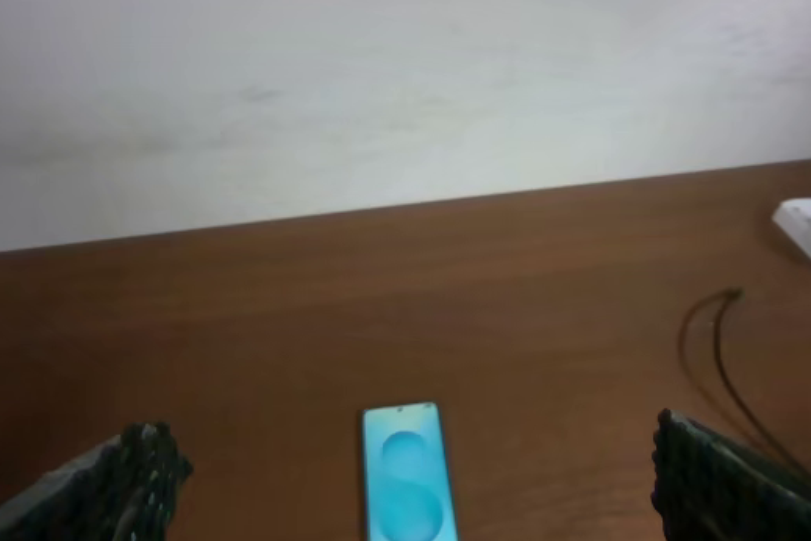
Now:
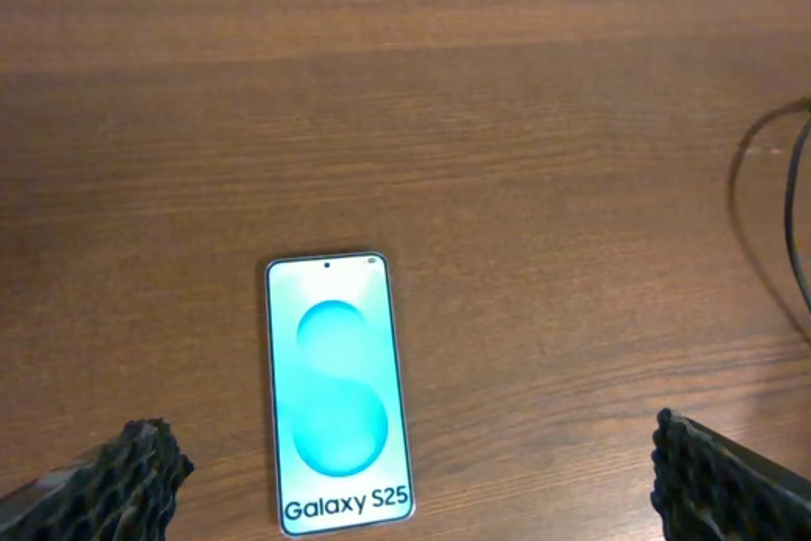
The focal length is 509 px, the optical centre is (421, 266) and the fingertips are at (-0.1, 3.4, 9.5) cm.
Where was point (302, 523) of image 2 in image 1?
out of view
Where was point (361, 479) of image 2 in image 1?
out of view
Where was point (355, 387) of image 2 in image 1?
[419, 489]
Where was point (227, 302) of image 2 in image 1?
[336, 436]
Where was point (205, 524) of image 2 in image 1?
out of view
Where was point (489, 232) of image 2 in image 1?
[508, 386]
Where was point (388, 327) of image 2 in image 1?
[441, 449]
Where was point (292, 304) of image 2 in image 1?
[378, 435]
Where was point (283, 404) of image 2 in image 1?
[372, 500]
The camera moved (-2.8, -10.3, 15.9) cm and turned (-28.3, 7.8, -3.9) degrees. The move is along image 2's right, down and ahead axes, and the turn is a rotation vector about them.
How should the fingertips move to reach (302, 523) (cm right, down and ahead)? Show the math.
Match in image 1: out of view, so can't triangulate
Estimated depth: about 25.6 cm
Right of the camera = (x - centre x) * depth / focal length = (302 - 421) * 25.6 / 509 = -6.0 cm
Down from the camera = (y - centre y) * depth / focal length = (523 - 266) * 25.6 / 509 = 12.9 cm
From the fingertips = (right, down, depth) - fingertips = (-6.0, 12.9, 25.6) - (-0.1, 3.4, 9.5) = (-5.9, 9.5, 16.1) cm
Would the fingertips close on that exact spot? no
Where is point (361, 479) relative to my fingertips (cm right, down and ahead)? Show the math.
Match in image 1: out of view, so can't triangulate
Estimated depth: about 26.6 cm
Right of the camera = (x - centre x) * depth / focal length = (361 - 421) * 26.6 / 509 = -3.1 cm
Down from the camera = (y - centre y) * depth / focal length = (479 - 266) * 26.6 / 509 = 11.1 cm
From the fingertips = (right, down, depth) - fingertips = (-3.1, 11.1, 26.6) - (-0.1, 3.4, 9.5) = (-3.0, 7.7, 17.1) cm
Would the fingertips close on that exact spot? no
